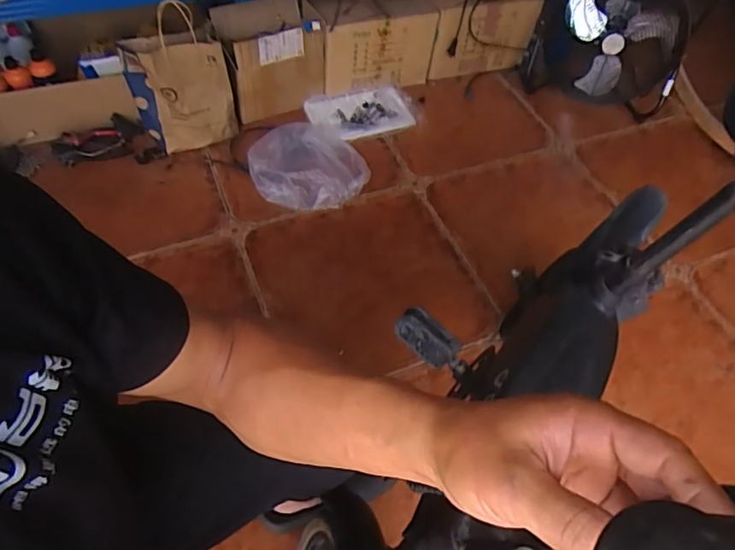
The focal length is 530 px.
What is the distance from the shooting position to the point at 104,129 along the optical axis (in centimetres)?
132.8

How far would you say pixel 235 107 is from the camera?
4.508ft

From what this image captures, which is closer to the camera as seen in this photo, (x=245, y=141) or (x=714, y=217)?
(x=714, y=217)

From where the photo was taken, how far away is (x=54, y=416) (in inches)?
10.31

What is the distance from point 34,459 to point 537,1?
5.702 ft

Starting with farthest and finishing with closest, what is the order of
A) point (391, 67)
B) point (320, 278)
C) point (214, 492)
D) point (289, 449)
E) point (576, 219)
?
1. point (391, 67)
2. point (576, 219)
3. point (320, 278)
4. point (214, 492)
5. point (289, 449)

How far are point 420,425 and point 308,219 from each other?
1.066 m

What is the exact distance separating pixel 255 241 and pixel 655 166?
3.847 feet

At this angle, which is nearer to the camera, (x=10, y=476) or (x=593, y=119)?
(x=10, y=476)

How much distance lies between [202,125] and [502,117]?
0.851 metres

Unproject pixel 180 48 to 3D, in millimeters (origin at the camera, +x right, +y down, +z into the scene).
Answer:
(-432, -525, 1216)

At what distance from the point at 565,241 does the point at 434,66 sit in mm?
680

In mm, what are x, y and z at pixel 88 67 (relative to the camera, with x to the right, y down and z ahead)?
(-661, -493, 1245)

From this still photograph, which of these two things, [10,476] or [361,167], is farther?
[361,167]

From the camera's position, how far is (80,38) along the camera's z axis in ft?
4.513

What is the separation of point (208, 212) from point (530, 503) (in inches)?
46.85

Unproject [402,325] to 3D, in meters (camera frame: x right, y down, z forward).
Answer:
(0.048, 0.070, 0.721)

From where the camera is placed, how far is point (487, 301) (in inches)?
47.80

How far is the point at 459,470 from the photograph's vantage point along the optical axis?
23.9 centimetres

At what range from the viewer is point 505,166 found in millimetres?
1467

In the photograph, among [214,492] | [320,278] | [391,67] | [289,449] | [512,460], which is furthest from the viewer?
[391,67]

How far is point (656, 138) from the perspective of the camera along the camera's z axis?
1.591 metres

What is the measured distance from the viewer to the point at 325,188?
51.34 inches
